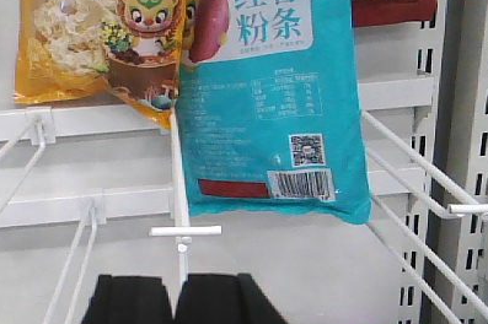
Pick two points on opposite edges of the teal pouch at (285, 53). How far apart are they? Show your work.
True span: about 14.9 cm
Endpoints: (181, 64), (353, 46)
Span in pixels = sqrt((353 - 181)^2 + (64 - 46)^2) = 173 px
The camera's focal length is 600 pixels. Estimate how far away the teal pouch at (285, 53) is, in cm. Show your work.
Depth = focal length * true span / span in pixels = 600 * 14.9 / 173 = 51.7 cm
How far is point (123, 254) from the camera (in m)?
0.70
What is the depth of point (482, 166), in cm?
69.5
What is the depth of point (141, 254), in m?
0.71
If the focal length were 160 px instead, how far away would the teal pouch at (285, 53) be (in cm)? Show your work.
Depth = focal length * true span / span in pixels = 160 * 14.9 / 173 = 13.8 cm
